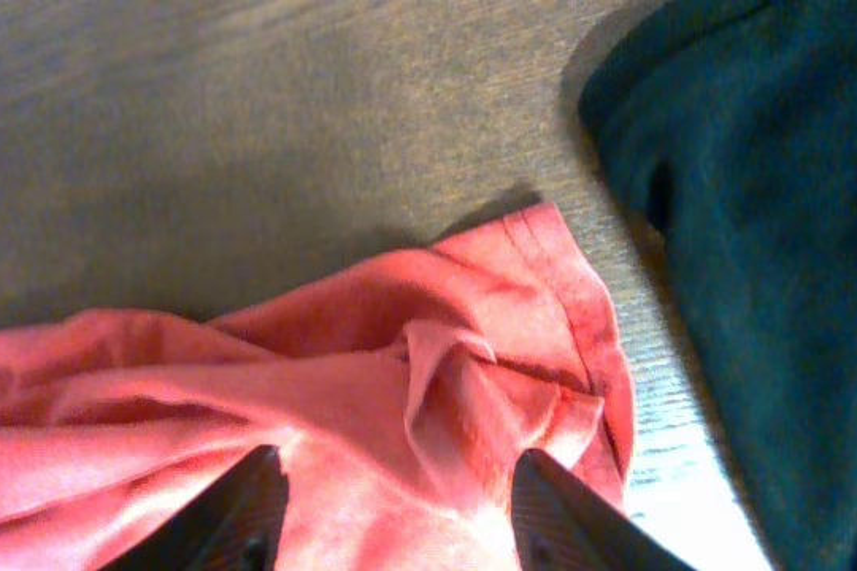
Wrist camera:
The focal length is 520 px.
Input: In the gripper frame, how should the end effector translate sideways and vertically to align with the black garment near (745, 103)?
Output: Right by 9.0 centimeters, up by 5.9 centimeters.
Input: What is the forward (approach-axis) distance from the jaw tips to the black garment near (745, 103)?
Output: Approximately 6.9 centimeters.
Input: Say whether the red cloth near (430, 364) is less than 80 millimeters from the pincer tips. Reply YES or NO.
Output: YES.
